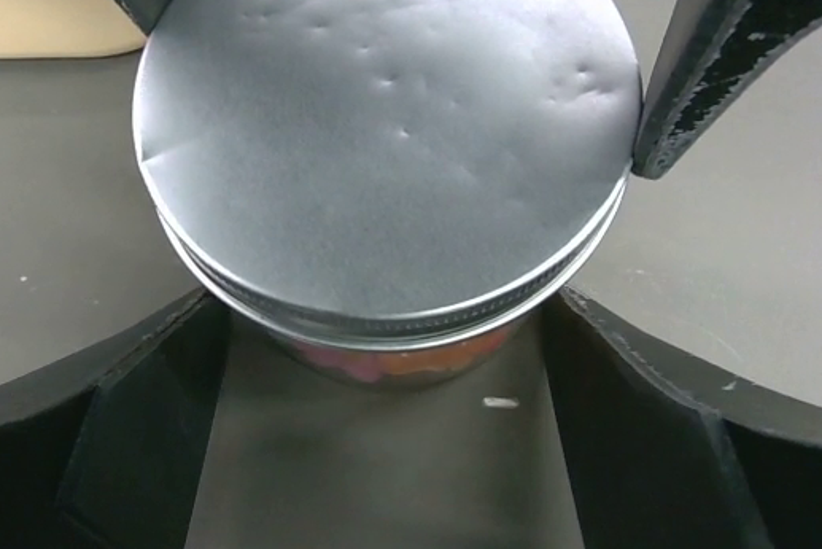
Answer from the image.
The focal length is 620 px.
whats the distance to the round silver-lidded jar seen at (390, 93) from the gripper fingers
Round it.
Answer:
approximately 6 cm
